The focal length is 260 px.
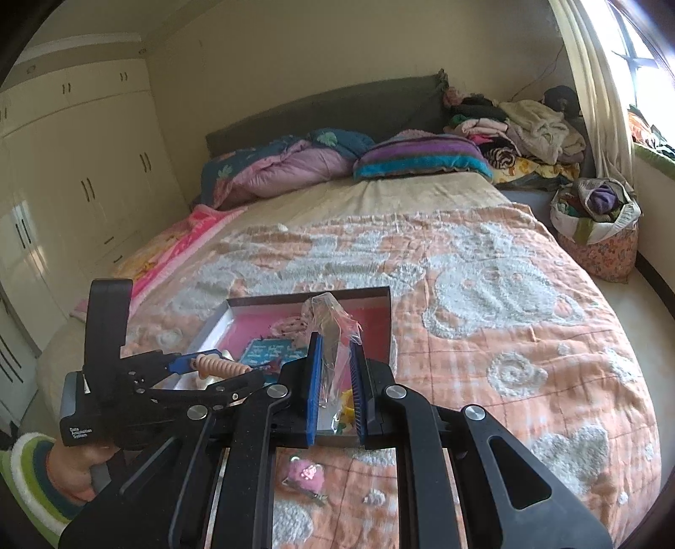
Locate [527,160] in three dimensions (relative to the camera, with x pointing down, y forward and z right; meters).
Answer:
(-0.677, 1.082, 1.120)

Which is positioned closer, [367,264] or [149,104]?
[367,264]

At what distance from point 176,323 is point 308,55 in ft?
7.513

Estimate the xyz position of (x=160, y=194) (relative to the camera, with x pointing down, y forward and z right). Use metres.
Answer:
(-0.896, 2.262, -1.920)

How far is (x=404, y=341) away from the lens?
0.323 m

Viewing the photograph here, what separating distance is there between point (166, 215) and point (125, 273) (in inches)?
71.51

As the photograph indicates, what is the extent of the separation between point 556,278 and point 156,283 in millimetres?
1059

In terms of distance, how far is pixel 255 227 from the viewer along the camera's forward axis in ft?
2.803

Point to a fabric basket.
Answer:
[599, 228]

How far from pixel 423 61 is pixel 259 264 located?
2055 millimetres

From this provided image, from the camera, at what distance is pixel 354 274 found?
492mm

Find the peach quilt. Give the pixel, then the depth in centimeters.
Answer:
(485, 295), 35.1 centimeters

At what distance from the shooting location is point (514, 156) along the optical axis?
3.609 feet

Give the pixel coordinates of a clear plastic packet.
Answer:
[333,338]

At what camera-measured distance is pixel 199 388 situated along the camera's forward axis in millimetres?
290

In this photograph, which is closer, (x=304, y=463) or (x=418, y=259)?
(x=304, y=463)

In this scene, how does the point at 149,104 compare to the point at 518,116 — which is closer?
the point at 518,116

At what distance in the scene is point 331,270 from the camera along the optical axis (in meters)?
0.518

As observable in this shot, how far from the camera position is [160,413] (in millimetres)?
108

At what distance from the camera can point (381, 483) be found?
17.8cm
